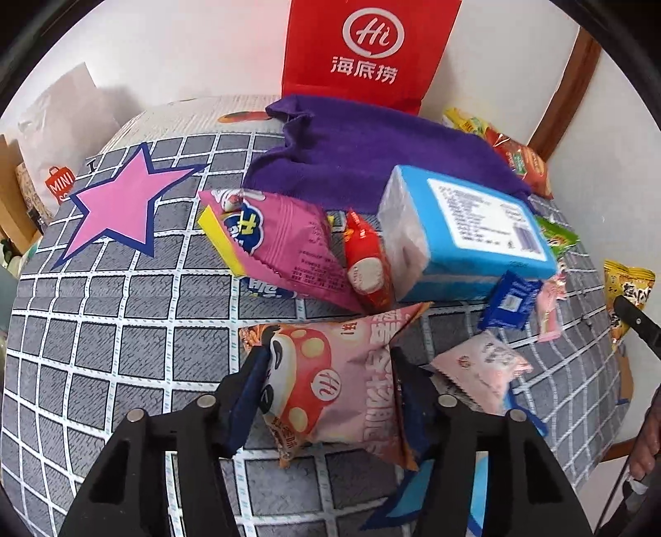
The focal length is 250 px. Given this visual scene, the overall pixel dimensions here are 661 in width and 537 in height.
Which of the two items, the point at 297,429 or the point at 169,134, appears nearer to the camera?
the point at 297,429

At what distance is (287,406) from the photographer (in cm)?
9.3

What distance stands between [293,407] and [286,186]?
0.16 metres

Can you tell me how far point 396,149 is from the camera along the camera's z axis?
0.29 metres

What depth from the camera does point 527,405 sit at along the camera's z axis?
5.45 inches

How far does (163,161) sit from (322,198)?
0.19 m

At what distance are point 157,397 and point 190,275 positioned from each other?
0.275ft

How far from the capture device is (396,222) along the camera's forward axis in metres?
0.17

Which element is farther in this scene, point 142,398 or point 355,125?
point 355,125

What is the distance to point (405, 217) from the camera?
158 mm

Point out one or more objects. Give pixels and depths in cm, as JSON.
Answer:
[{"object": "pale pink packet", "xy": [483, 368], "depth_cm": 12.7}, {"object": "small red packet", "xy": [366, 264], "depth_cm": 13.2}, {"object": "blue tissue box", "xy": [467, 231], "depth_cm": 14.2}, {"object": "grey checked cloth", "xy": [124, 351], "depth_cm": 12.0}, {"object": "magenta bag", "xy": [285, 244], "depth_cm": 11.7}, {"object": "blue packet", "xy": [510, 302], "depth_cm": 15.7}]

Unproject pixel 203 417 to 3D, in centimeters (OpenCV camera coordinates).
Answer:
(-3.8, 4.1, 6.5)

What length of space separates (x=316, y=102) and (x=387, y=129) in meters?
0.11

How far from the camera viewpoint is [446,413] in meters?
0.07

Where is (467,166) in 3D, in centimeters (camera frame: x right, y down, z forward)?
(21.4, -18.4, 31.2)

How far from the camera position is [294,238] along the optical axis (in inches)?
4.68

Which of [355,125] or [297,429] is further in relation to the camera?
[355,125]

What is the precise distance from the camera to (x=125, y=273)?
0.476 feet
